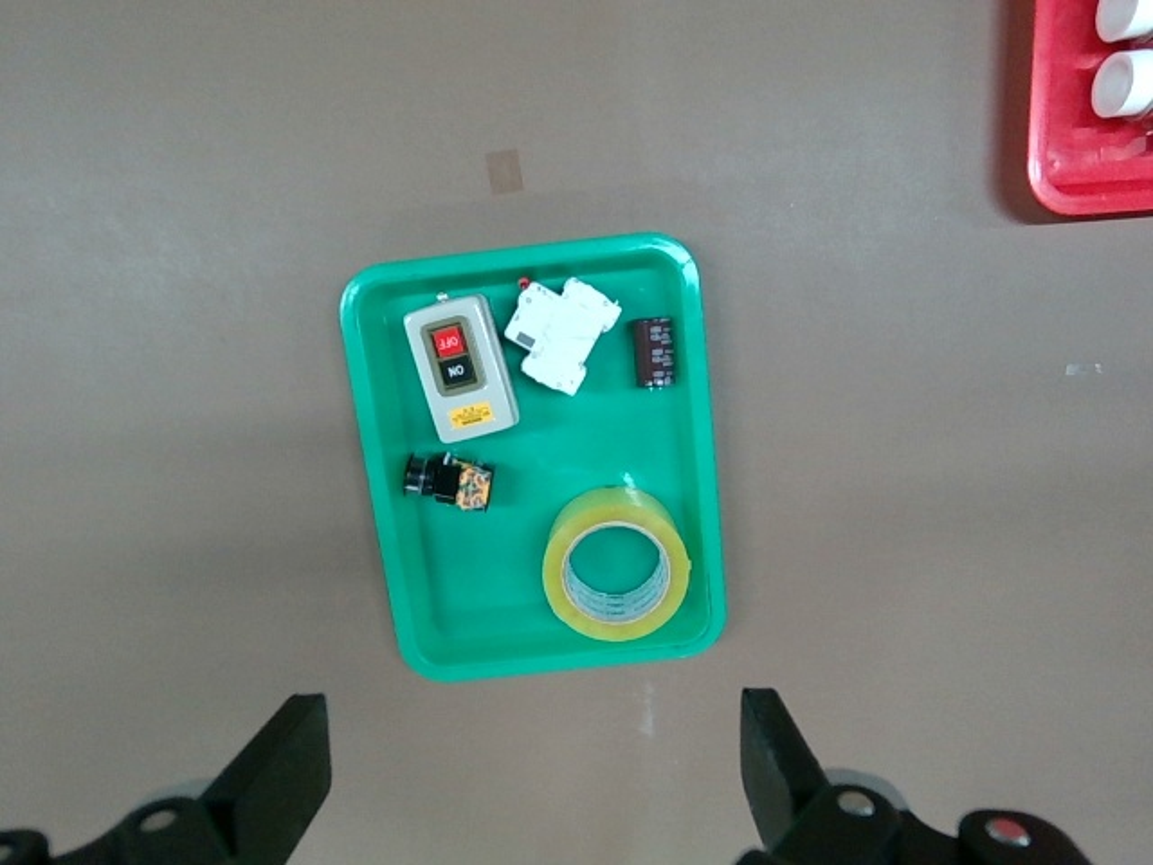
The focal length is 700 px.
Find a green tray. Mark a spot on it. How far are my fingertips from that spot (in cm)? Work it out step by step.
Where the fingertips would meet: at (538, 704), depth ≈ 16.4 cm
Green tray: at (469, 593), depth ≈ 57.9 cm
Forward = object depth − fingertip depth = 57.9 − 16.4 = 41.5 cm
Right of the fingertips ≈ -8.3 cm
Down from the fingertips ≈ 6.5 cm
Distance = √(forward² + right² + down²) = √(41.5² + (-8.3)² + 6.5²) = 42.8 cm
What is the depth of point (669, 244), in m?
0.494
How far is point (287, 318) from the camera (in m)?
0.528
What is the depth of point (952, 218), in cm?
51.7
